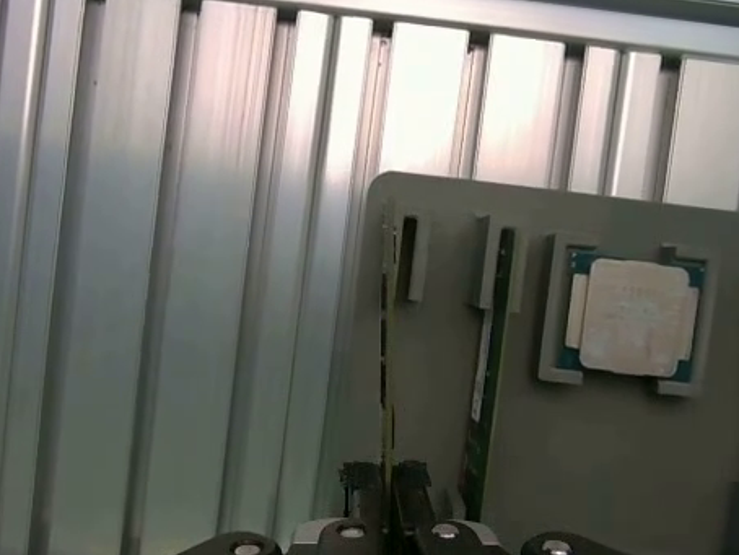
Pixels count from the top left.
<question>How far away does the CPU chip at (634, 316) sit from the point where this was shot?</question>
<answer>24.7 centimeters</answer>
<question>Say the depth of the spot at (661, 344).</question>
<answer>24.8 centimeters</answer>
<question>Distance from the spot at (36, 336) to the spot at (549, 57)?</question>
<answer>24.4 centimeters</answer>
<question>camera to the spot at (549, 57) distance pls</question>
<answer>26.7 centimeters</answer>
